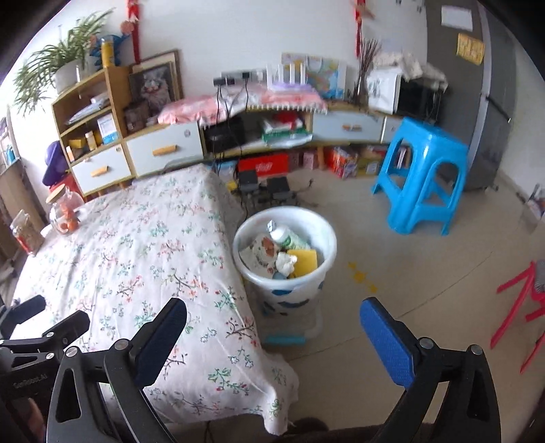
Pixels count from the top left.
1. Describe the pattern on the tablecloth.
small floral print on white
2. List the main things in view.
table, bucket, stool, cabinets, fridge, potted plant, jars
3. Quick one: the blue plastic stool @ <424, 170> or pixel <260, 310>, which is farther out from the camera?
the blue plastic stool @ <424, 170>
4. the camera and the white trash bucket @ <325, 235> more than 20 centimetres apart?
yep
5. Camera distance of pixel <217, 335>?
23.9 centimetres
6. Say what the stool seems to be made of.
plastic
